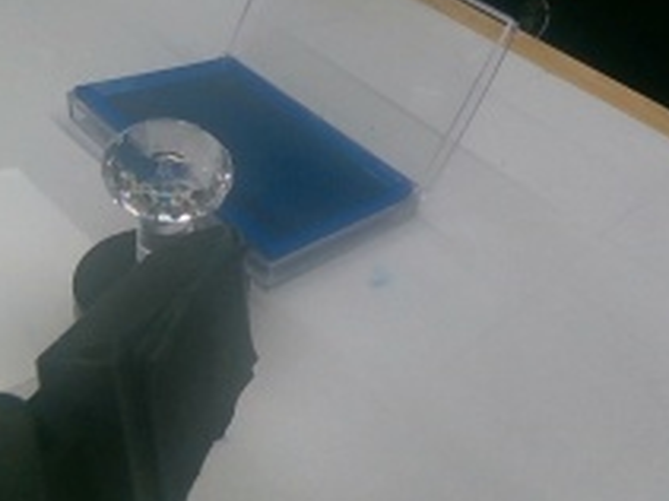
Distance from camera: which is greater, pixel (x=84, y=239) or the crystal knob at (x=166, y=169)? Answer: pixel (x=84, y=239)
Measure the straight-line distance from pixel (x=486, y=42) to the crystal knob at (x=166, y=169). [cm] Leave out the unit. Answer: 16.2
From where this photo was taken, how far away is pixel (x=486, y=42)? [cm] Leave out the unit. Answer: 29.2
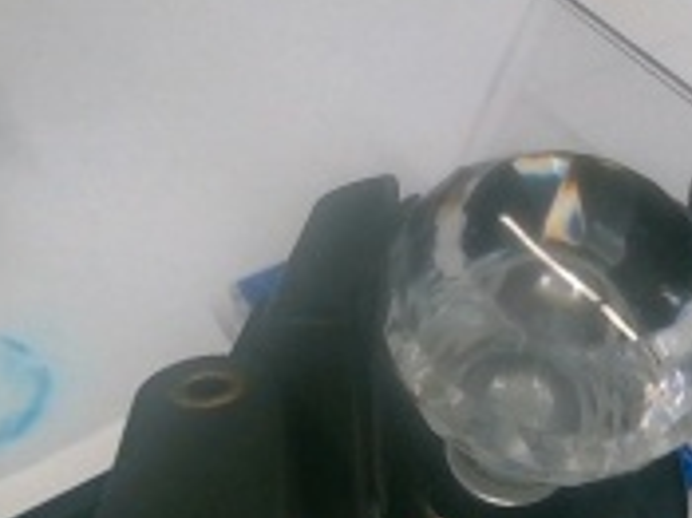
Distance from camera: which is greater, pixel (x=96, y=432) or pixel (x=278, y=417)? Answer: pixel (x=96, y=432)
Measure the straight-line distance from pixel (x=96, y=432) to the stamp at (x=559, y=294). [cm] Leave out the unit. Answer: 21.9
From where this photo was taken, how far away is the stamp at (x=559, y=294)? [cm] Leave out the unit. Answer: 7.8
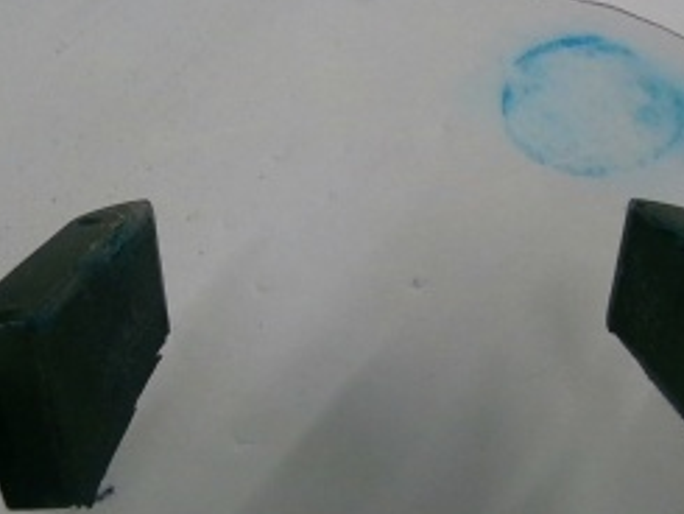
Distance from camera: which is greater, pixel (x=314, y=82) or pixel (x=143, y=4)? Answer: pixel (x=143, y=4)
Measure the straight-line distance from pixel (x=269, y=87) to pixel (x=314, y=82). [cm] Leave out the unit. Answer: 1.3
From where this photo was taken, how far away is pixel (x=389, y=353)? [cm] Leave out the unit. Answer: 12.9
